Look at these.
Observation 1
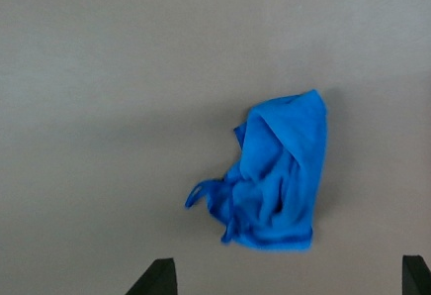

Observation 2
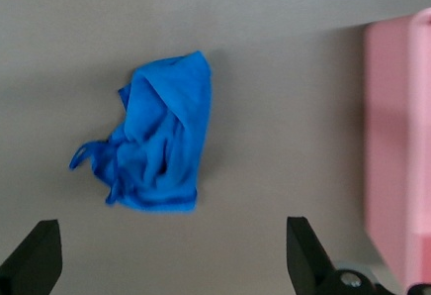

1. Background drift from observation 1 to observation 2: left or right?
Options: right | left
left
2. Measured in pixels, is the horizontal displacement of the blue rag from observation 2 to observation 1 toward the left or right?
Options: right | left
right
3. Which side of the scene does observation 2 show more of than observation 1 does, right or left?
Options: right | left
right
